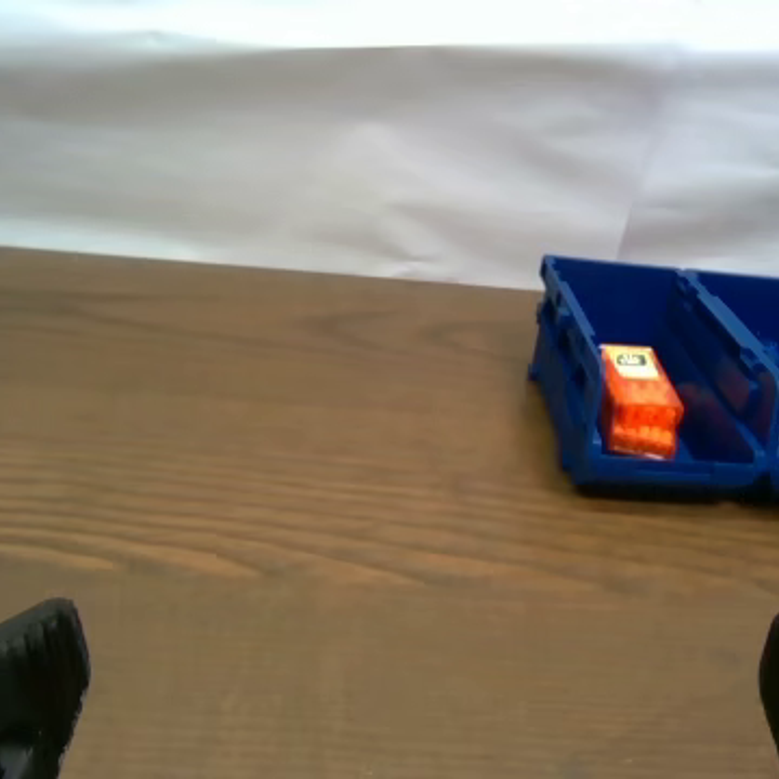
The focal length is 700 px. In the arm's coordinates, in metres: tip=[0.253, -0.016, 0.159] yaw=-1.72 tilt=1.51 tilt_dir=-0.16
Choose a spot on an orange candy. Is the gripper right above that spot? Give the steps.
Orange candy: pixel (643, 410)
Spot straight below the gripper: below the picture
Gap right in the picture ≈ 0.130 m
Gap up in the picture ≈ 0.284 m
Picture right, in the arm's axes = (cos(yaw), sin(yaw)) = (cos(-1.72), sin(-1.72)) = (-0.149, -0.989)
Picture up, in the arm's axes = (-sin(yaw), cos(yaw)) = (0.989, -0.149)
Move = gap right · picture right + gap up · picture up = 0.130 · (-0.149, -0.989) + 0.284 · (0.989, -0.149) = (0.262, -0.171) m
New position = tip + move = (0.253, -0.016) + (0.262, -0.171) = (0.515, -0.187) m
Length of the move = √(0.262² + (-0.171)²) = 0.313 m
Lined up (within 0.02 m)? 0.313 ≥ 0.02, so no
